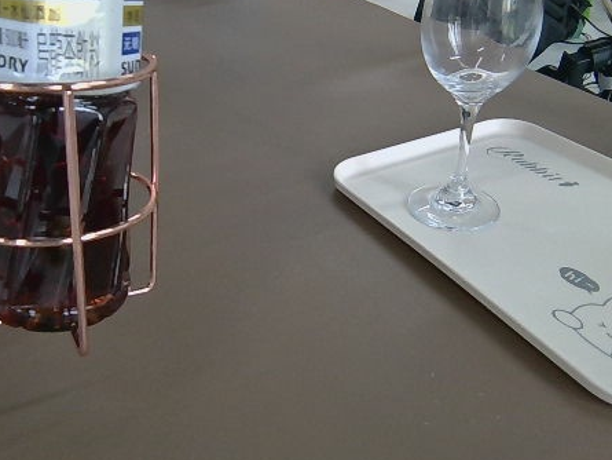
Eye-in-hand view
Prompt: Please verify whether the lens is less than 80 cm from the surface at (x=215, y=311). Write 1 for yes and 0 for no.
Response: 1

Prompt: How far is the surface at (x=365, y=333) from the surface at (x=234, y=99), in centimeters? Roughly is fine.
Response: 39 cm

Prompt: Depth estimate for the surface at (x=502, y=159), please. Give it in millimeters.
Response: 582 mm

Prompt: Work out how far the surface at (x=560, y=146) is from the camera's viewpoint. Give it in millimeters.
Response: 590 mm

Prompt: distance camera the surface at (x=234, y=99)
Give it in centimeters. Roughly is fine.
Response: 71 cm

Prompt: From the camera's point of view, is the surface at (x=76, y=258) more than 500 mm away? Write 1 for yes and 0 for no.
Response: 0

